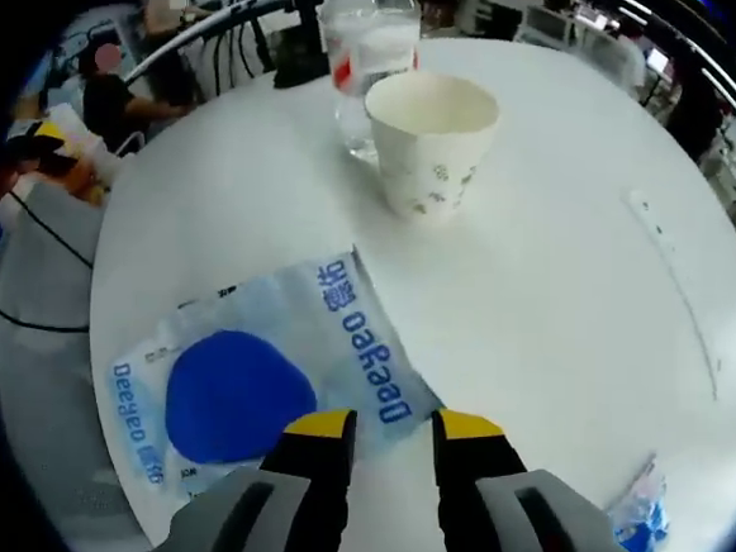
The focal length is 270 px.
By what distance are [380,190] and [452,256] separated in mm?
71

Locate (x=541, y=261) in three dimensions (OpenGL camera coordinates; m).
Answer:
(0.117, 0.011, -0.155)

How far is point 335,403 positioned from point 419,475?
0.06m

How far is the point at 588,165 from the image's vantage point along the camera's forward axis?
196mm

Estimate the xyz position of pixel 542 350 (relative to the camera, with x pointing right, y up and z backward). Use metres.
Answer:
(0.104, -0.044, -0.132)

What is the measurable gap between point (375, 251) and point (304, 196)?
0.07 meters

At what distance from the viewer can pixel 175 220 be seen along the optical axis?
201 millimetres

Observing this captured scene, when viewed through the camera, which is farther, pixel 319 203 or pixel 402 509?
pixel 319 203

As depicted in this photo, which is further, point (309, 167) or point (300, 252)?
point (309, 167)

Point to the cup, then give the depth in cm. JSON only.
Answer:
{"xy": [430, 143], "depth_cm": 10.2}

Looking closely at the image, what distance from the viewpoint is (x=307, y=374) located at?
0.428 ft

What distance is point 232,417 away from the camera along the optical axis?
4.76 inches

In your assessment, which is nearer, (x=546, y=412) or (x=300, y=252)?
(x=546, y=412)

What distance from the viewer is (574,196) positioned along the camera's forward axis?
7.01 inches

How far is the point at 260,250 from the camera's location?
175mm

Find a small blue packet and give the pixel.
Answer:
(632,523)

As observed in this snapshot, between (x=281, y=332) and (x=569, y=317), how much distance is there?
17.8 centimetres

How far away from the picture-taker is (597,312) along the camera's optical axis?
0.14 meters

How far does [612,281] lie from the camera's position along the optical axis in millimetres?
143
